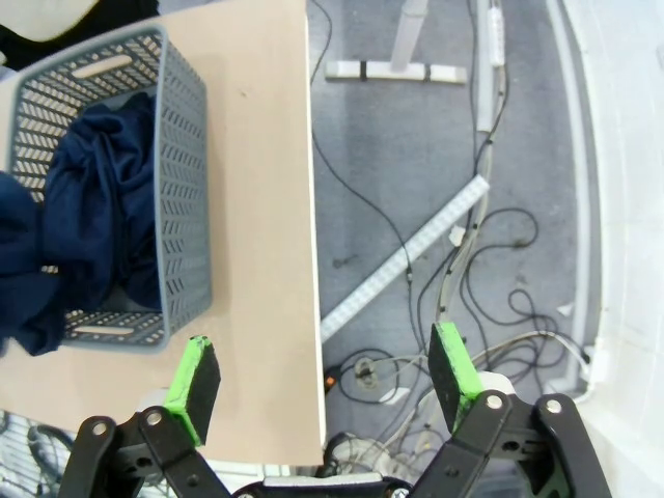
Depth-wise, which is further back, the navy bottoms at <99, 206> or the spot at pixel <638, 67>? Answer: the spot at pixel <638, 67>
Depth-wise, which is further back, the spot at pixel <46, 265> or the spot at pixel <600, 242>? Answer: the spot at pixel <600, 242>
Depth-wise, which is further back, the spot at pixel <302, 117> or the spot at pixel <441, 203>? Answer: the spot at pixel <441, 203>
